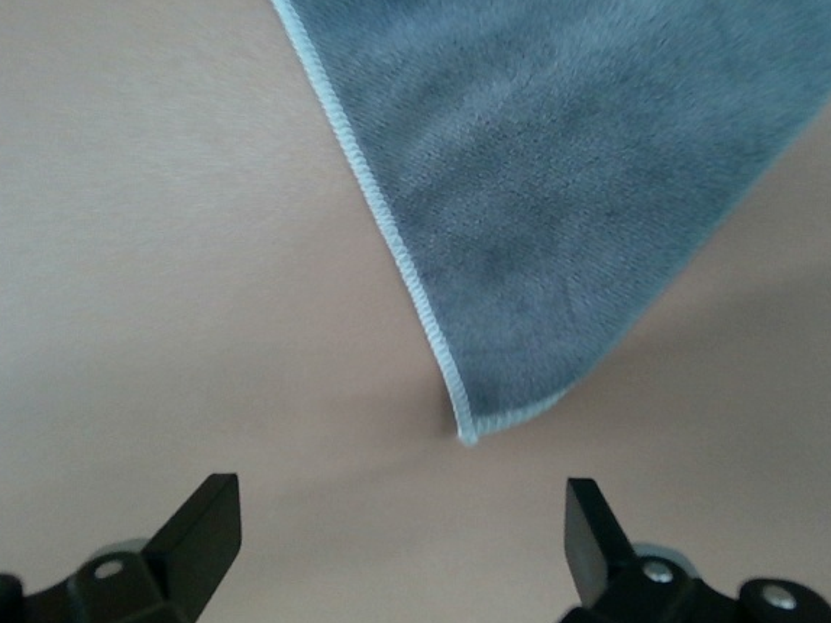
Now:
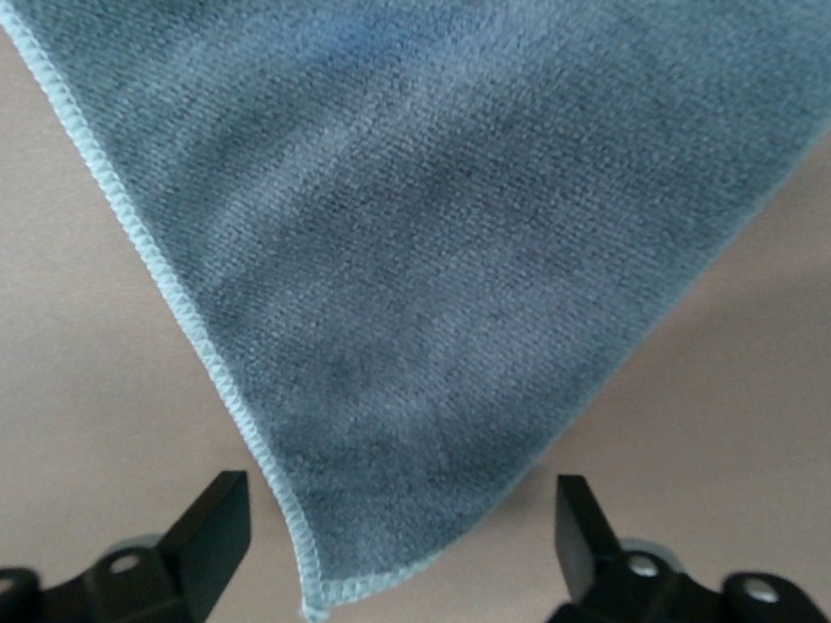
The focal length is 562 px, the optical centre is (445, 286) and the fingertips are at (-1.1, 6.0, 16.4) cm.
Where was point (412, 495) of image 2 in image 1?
[543, 348]
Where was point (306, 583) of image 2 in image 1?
[460, 418]
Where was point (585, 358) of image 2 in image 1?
[675, 239]
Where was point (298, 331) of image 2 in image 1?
[466, 226]
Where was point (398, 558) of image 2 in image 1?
[532, 396]
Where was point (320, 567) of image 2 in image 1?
[470, 407]
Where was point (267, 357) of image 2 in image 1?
[442, 245]
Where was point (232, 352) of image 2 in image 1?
[415, 243]
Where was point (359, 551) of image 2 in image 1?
[499, 395]
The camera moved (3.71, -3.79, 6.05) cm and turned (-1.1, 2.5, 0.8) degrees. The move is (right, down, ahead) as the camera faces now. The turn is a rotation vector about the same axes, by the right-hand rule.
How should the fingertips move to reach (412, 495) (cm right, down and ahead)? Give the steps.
In image 1: (543, 348)
Lens distortion: small
Corrected for the turn = (543, 348) rotated by (1.1, -2.5, -0.8) degrees = (519, 336)
Disparity in y = 336 - 495 = -159 px
Pixels from centre = 336 - 286 = 50 px
Depth = (focal length * move down - pixels from centre * move ahead) / disparity = (562 * (-3.79) - 50 * 6.05) / (-159) = (-2129.98 - 302.5) / (-159) = -2432.48 / (-159) = 15.3 cm
Right of the camera = (x - centre x) * depth / focal length = (412 - 445) * 15.3 / 562 = -0.9 cm
Down from the camera = (y - centre y) * depth / focal length = (495 - 286) * 15.3 / 562 = 5.7 cm
Offset = (right, down, depth) - fingertips = (-0.9, 5.7, 15.3) - (-1.1, 6.0, 16.4) = (0.2, -0.3, -1.1) cm
Between the fingers? yes
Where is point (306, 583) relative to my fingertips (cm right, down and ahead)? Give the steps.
In image 1: (460, 418)
Lens distortion: small
Corrected for the turn = (460, 418) rotated by (1.1, -2.5, -0.8) degrees = (437, 407)
Disparity in y = 407 - 583 = -176 px
Pixels from centre = 407 - 286 = 121 px
Depth = (focal length * move down - pixels from centre * move ahead) / disparity = (562 * (-3.79) - 121 * 6.05) / (-176) = (-2129.98 - 732.05) / (-176) = -2862.03 / (-176) = 16.3 cm
Right of the camera = (x - centre x) * depth / focal length = (306 - 445) * 16.3 / 562 = -4.0 cm
Down from the camera = (y - centre y) * depth / focal length = (583 - 286) * 16.3 / 562 = 8.6 cm
Offset = (right, down, depth) - fingertips = (-4.0, 8.6, 16.3) - (-1.1, 6.0, 16.4) = (-2.9, 2.6, -0.1) cm
Between the fingers? no
